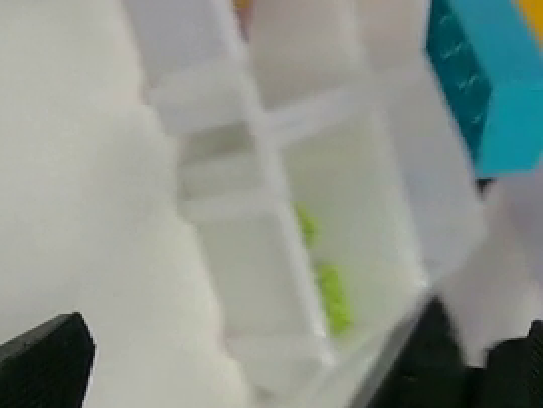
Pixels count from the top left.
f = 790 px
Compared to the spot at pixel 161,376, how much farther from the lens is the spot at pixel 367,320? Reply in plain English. Around 0.104 m, I think.
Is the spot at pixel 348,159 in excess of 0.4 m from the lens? yes
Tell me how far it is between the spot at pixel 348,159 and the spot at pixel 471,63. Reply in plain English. They're about 0.315 m apart.
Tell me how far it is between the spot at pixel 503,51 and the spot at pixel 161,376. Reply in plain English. 0.305 m or so.
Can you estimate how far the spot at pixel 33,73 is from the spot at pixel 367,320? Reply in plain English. Estimated: 0.279 m.
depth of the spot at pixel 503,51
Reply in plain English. 0.213 m from the camera.
